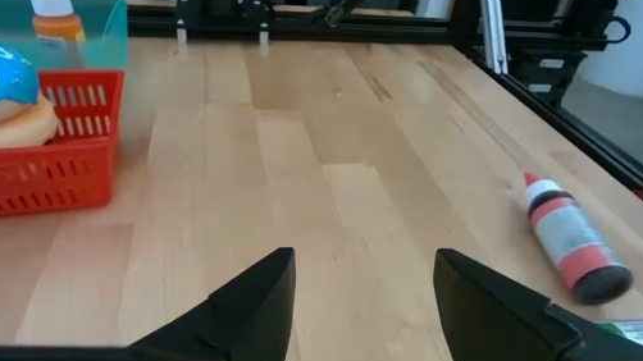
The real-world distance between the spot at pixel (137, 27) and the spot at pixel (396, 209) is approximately 44 cm.
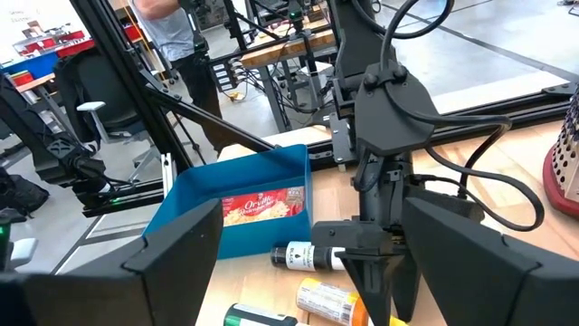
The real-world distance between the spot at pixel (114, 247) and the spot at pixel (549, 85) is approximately 232 cm.
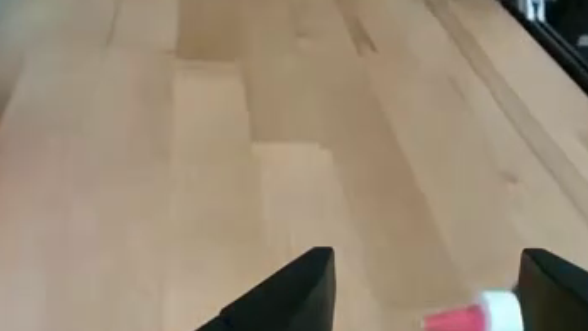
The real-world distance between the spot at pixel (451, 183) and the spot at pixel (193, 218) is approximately 15 cm.
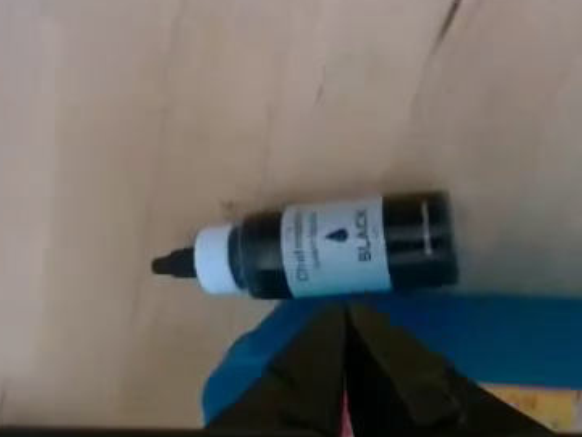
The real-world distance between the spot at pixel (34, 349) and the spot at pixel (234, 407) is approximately 24 cm.
